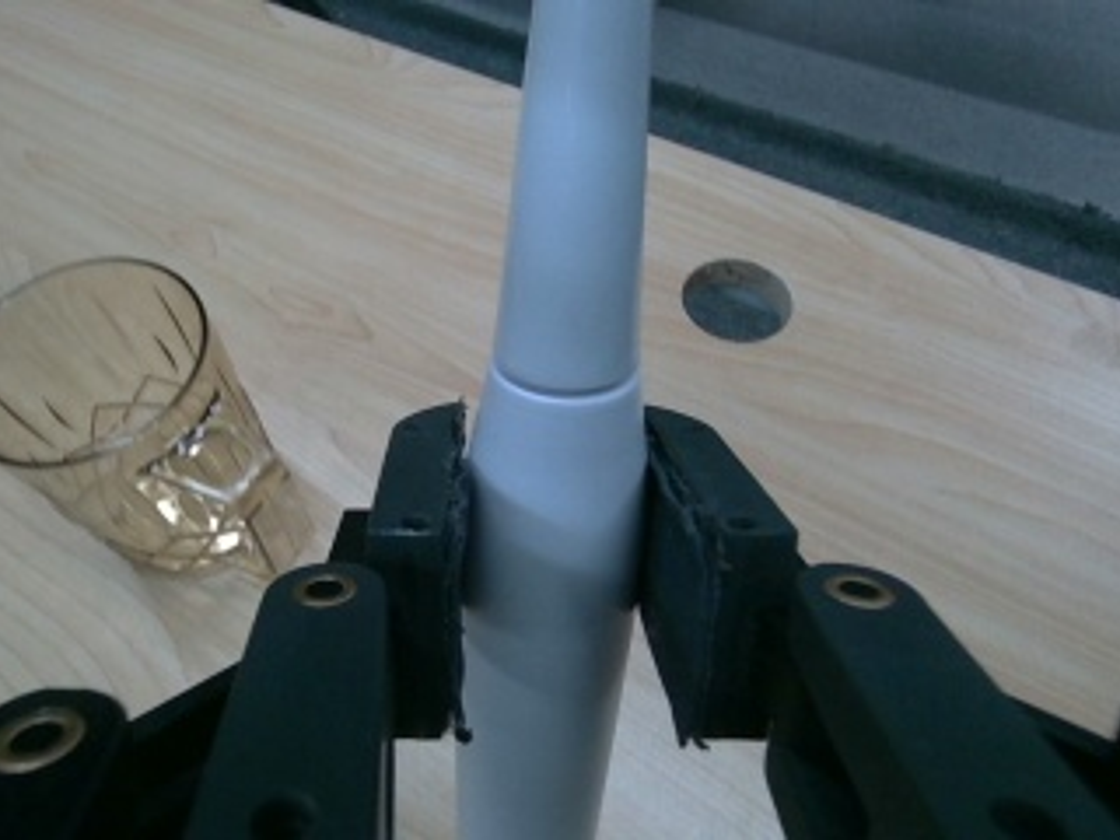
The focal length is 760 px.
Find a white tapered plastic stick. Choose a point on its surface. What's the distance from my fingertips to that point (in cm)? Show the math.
Where the fingertips would meet: at (541, 463), depth: about 11.2 cm
White tapered plastic stick: at (558, 456), depth: about 8.4 cm
Ahead = object depth - fingertip depth = 8.4 - 11.2 = -2.8 cm
Right of the fingertips: about 0.0 cm
Down from the fingertips: about -0.2 cm
Straight-line distance = sqrt(ahead^2 + right^2 + down^2) = sqrt((-2.8)^2 + 0.0^2 + (-0.2)^2) = 2.8 cm
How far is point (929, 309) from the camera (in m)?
0.342
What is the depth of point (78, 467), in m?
0.209
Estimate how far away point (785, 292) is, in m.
0.351
